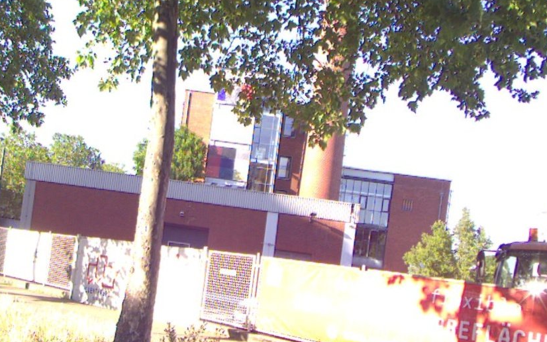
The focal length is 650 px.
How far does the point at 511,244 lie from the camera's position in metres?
11.7

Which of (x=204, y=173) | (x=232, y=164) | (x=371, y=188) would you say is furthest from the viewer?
(x=371, y=188)

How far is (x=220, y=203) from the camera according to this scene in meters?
29.5

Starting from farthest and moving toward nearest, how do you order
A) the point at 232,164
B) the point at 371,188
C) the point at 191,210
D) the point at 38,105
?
the point at 371,188 → the point at 232,164 → the point at 191,210 → the point at 38,105

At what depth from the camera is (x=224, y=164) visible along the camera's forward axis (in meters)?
54.9

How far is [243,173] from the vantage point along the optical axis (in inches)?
2163

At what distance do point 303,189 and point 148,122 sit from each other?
4838 centimetres

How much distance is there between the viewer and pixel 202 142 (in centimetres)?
5401

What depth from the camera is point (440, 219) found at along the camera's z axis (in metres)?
64.8

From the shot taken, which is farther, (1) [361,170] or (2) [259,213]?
(1) [361,170]

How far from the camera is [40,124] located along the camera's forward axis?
18200 millimetres

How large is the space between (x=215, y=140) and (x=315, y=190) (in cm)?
924

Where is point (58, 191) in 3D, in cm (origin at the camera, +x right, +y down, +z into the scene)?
(-975, 81, 2895)

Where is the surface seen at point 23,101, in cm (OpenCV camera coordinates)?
(-774, -211, 1991)

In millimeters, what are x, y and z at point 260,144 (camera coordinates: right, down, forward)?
(-1382, -2387, 64365)

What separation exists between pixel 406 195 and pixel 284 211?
37100 mm

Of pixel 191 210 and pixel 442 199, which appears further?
pixel 442 199

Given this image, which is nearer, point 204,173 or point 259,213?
point 259,213

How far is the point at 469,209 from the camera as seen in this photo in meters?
56.6

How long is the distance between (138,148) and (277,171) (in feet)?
49.1

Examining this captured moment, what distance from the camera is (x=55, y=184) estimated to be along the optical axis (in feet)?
95.1

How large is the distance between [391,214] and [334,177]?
10.8 m

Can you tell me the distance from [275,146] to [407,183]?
15750 mm
